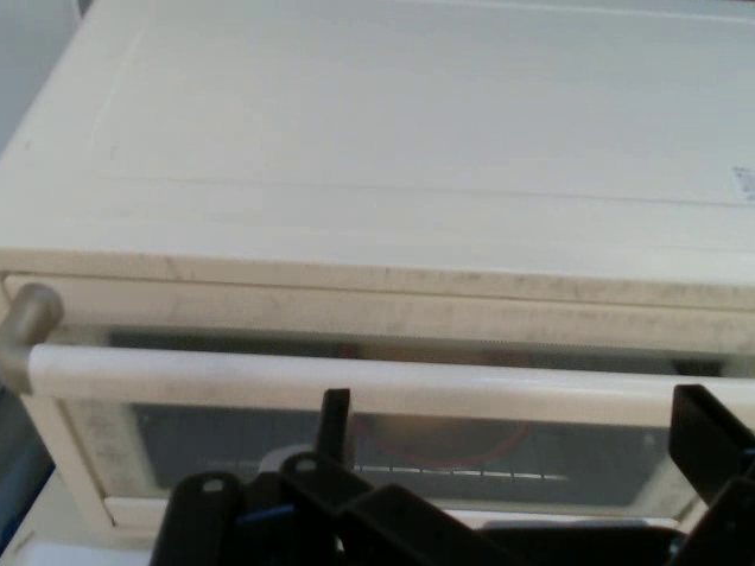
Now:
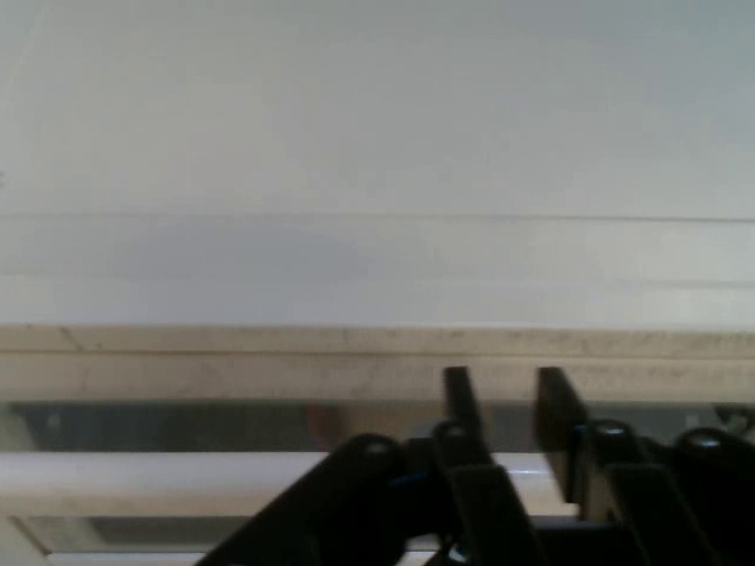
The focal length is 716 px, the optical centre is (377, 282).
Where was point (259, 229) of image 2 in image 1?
[318, 195]
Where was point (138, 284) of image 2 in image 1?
[225, 229]
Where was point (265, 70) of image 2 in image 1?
[321, 79]
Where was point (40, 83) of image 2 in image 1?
[141, 82]
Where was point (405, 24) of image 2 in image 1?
[436, 48]
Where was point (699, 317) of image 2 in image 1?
[668, 271]
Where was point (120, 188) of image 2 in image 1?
[208, 161]
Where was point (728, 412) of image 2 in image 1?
[695, 360]
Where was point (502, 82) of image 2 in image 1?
[516, 95]
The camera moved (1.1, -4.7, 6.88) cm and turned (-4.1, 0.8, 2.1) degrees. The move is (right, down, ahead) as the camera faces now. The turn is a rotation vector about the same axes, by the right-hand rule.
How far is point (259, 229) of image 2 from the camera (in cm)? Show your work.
Same point in image 1: (318, 195)
Lens distortion: small
Corrected for the turn = (318, 195) rotated by (4.1, -0.8, -2.1) degrees = (303, 145)
Parallax in y = 145 - 229 = -84 px
Pixels from centre = 145 - 282 = -137 px
Depth = (focal length * move down - pixels from centre * move ahead) / parallax = (716 * (-4.7) - (-137) * 6.88) / (-84) = (-3365.2 - (-942.56)) / (-84) = -2422.64 / (-84) = 28.8 cm
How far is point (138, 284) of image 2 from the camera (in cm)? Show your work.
Same point in image 1: (225, 229)
Lens distortion: small
Corrected for the turn = (225, 229) rotated by (4.1, -0.8, -2.1) degrees = (211, 183)
Parallax in y = 183 - 284 = -101 px
Pixels from centre = 183 - 282 = -99 px
Depth = (focal length * move down - pixels from centre * move ahead) / parallax = (716 * (-4.7) - (-99) * 6.88) / (-101) = (-3365.2 - (-681.12)) / (-101) = -2684.08 / (-101) = 26.6 cm
